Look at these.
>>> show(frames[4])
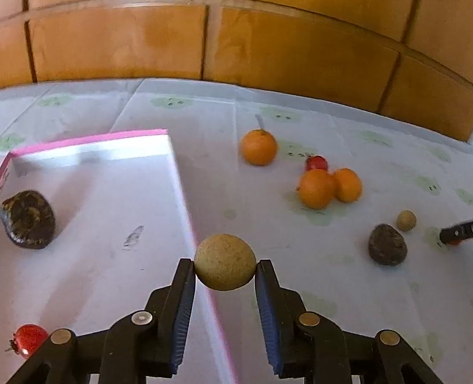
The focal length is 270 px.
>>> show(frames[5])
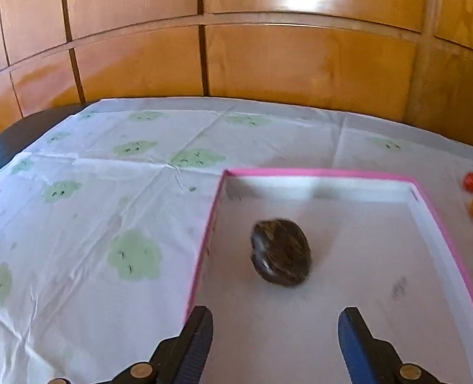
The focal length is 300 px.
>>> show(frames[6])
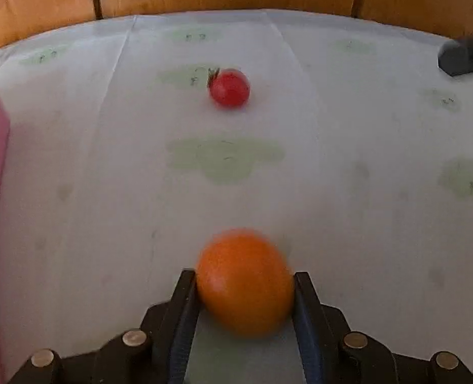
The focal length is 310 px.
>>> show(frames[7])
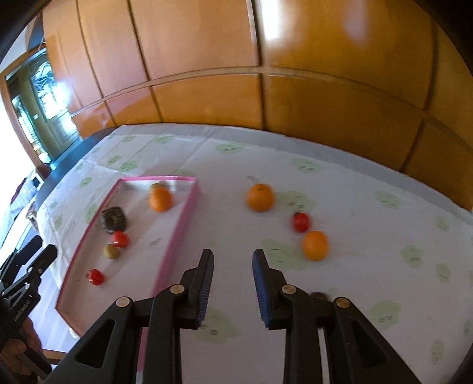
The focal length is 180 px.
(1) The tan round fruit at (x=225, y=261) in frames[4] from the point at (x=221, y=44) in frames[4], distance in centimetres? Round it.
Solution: 44
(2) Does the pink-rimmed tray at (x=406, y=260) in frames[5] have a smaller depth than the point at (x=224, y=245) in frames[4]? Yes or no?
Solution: no
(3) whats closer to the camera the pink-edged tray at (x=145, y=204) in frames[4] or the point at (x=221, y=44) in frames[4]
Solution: pink-edged tray at (x=145, y=204) in frames[4]
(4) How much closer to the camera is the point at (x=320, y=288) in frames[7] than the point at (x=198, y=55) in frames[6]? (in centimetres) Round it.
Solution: 8
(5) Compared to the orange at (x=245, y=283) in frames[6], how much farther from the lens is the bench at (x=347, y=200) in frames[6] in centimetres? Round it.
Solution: 6
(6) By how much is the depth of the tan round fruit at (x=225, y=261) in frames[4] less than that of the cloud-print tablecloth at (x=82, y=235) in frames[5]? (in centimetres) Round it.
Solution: 16
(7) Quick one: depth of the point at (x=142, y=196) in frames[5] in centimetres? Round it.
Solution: 31
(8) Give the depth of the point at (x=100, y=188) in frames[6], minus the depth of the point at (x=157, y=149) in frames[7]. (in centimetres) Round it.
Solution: -27
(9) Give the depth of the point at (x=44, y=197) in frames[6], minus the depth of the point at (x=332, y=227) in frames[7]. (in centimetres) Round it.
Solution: -9
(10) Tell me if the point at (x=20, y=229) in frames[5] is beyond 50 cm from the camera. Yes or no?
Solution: no
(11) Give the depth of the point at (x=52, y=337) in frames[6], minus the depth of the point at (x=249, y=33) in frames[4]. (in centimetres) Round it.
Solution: -31
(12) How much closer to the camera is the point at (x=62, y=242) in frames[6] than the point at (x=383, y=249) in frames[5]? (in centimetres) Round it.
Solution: 8
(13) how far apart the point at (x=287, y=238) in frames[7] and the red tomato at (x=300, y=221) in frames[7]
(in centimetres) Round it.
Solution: 3
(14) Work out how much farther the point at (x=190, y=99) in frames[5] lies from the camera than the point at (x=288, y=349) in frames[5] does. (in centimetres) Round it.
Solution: 38
